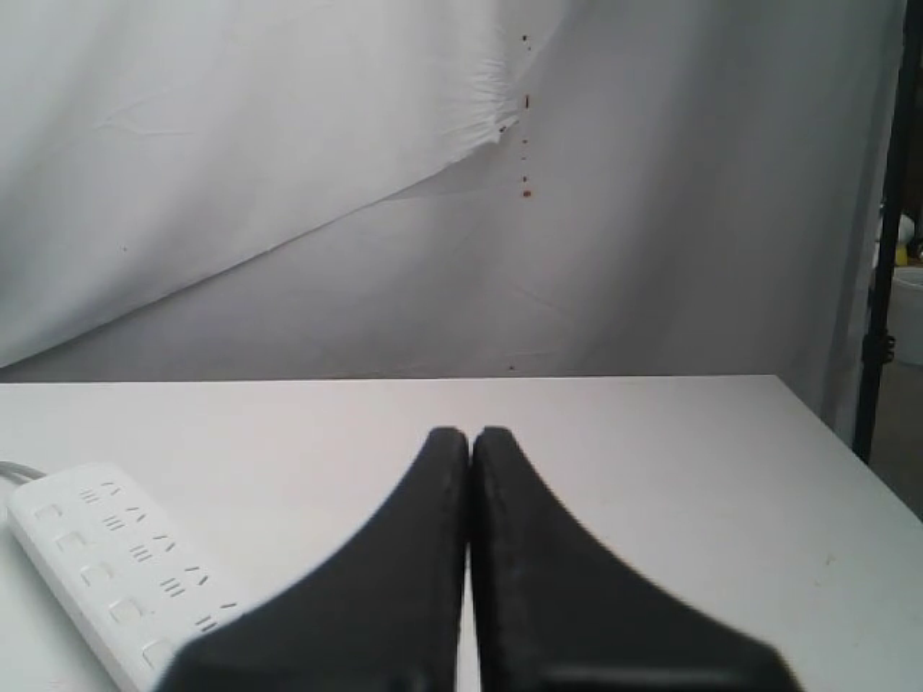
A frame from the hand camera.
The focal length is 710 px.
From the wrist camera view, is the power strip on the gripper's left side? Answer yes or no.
yes

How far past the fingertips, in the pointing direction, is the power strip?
roughly 22.1 centimeters

